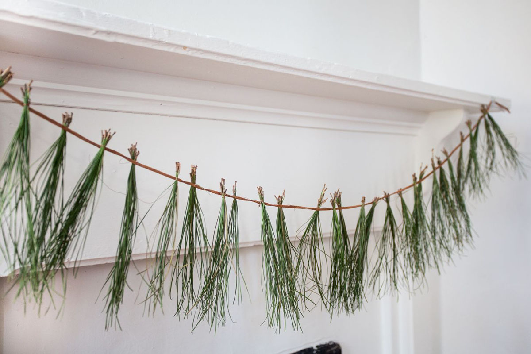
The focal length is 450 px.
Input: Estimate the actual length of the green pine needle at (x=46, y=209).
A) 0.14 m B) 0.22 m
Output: B)
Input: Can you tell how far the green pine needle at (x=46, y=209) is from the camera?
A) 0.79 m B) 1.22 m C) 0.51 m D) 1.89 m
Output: C)
